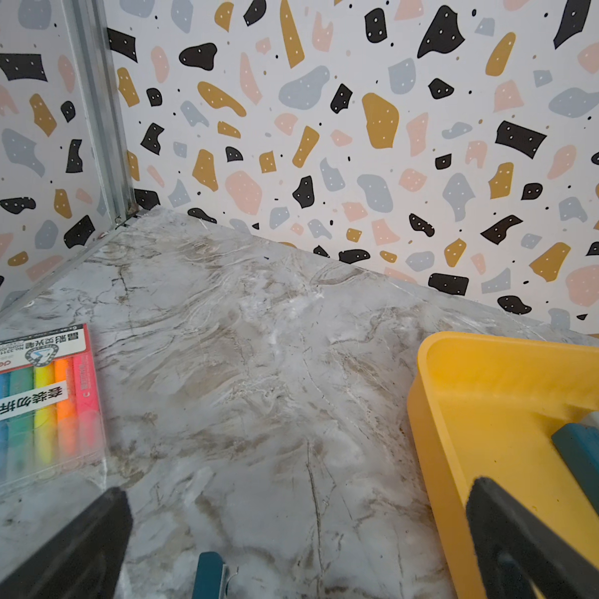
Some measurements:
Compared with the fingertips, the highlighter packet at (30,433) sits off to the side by 19.4 centimetres to the left.
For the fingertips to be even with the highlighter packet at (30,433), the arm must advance 12.2 centimetres.
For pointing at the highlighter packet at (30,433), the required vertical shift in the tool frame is down.
